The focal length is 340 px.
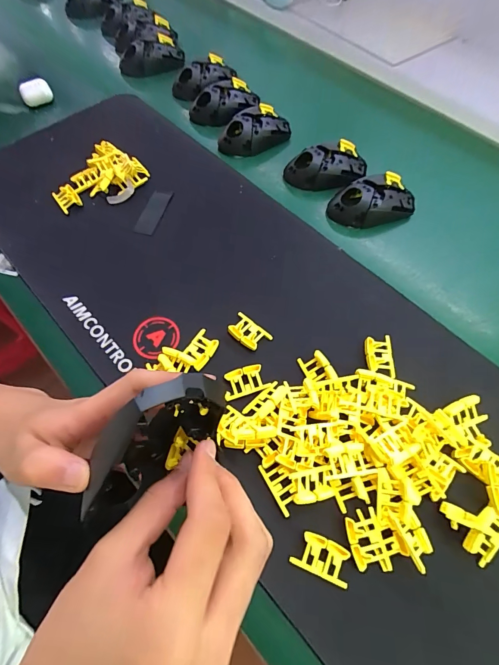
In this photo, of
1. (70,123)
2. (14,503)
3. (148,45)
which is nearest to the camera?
(14,503)

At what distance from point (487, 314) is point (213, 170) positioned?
51.5 centimetres

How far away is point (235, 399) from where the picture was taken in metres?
0.323

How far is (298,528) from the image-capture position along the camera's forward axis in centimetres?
27.4

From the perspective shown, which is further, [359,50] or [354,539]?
[359,50]

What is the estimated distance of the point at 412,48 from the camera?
26.44 inches

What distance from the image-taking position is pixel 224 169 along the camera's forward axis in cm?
47.0

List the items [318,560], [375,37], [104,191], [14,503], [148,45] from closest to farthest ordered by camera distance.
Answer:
1. [318,560]
2. [14,503]
3. [104,191]
4. [148,45]
5. [375,37]

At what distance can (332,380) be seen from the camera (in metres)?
0.319

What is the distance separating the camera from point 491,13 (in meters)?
0.615

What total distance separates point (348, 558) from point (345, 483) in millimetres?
53

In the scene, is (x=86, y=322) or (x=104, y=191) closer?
(x=86, y=322)

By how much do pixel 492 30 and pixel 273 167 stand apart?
559 millimetres

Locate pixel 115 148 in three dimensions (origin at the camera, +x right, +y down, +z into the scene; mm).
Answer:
(-183, -251, 465)

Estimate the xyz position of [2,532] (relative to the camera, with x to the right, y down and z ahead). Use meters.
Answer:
(-0.238, 0.193, 0.329)

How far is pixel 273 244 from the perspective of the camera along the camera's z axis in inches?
17.20

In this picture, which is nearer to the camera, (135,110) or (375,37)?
(135,110)

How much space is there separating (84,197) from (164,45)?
0.351 metres

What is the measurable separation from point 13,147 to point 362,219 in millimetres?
503

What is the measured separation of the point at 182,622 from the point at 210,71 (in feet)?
2.261

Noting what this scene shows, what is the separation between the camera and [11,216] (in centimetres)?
43.1

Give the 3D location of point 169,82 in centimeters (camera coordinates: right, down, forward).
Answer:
(-13.1, -41.3, 56.3)

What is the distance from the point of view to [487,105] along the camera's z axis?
0.805m
